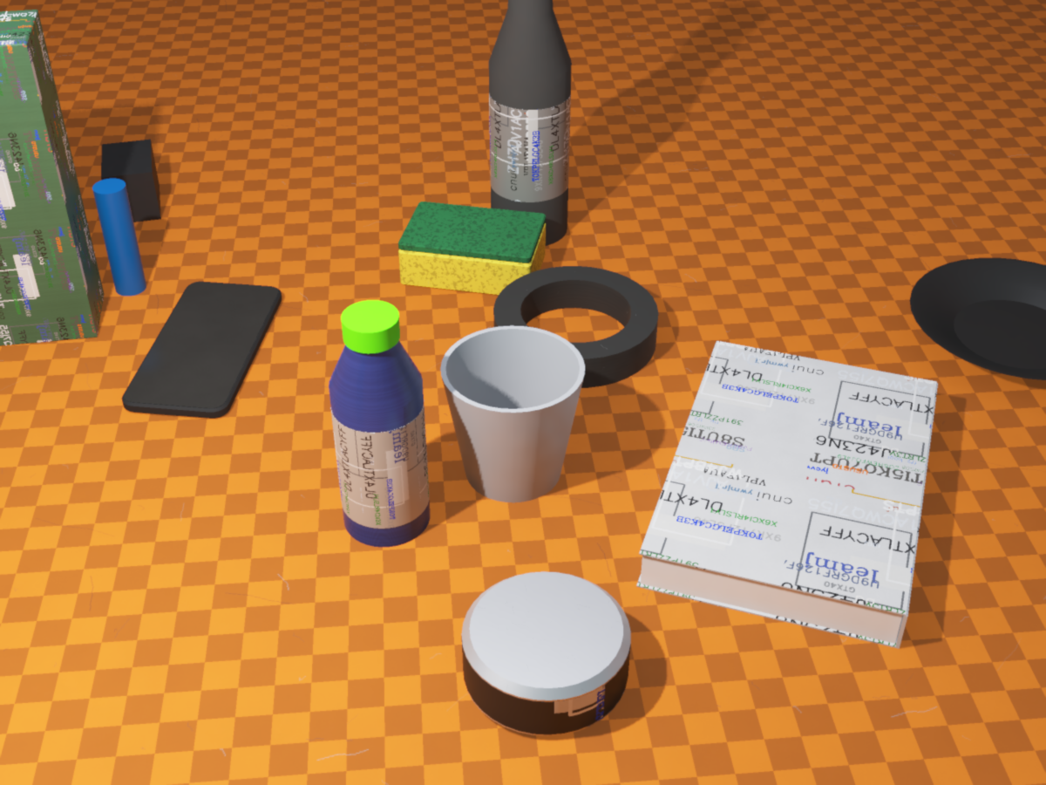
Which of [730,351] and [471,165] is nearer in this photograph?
[730,351]

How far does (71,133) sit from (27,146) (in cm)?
35.9

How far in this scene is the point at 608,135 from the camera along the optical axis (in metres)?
1.16

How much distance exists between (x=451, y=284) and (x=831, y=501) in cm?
34.1

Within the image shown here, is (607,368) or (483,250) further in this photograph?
(483,250)

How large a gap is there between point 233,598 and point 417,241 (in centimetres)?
32.8

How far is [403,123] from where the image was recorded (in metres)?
1.17

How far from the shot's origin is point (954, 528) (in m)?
0.76

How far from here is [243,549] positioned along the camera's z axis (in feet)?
2.46

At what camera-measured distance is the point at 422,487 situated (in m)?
0.74

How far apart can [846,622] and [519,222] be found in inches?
15.98

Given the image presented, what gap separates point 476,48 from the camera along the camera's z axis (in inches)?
51.37

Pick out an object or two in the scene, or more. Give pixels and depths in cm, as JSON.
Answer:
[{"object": "phone", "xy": [203, 351], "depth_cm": 88.6}, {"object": "sponge", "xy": [470, 247], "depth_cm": 93.8}]

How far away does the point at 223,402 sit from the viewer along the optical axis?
0.84 m

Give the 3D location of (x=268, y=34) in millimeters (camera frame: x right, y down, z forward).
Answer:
(-259, -364, 1332)

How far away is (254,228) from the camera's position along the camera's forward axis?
1.03m

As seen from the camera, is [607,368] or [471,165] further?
[471,165]

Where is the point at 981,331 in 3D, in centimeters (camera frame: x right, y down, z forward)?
(32.0, -4.3, 91.3)
